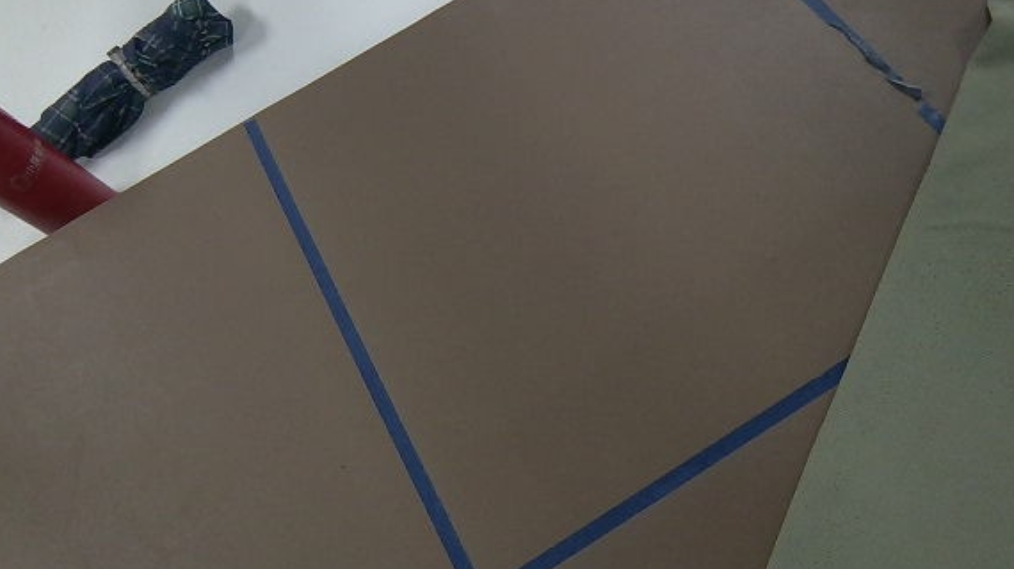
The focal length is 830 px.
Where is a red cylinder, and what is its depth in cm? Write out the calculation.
Position in the image: (29, 182)
Edge pixels: (4, 209), (49, 145)
Size in the image = sqrt((49 - 4)^2 + (209 - 145)^2) = 78 px
Actual size ≈ 6.1 cm
Depth = focal length * actual size / size in the image = 830 * 6.1 / 78 = 64.9 cm
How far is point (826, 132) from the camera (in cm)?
55.2
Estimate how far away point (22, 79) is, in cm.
85.3
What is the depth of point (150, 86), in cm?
79.1
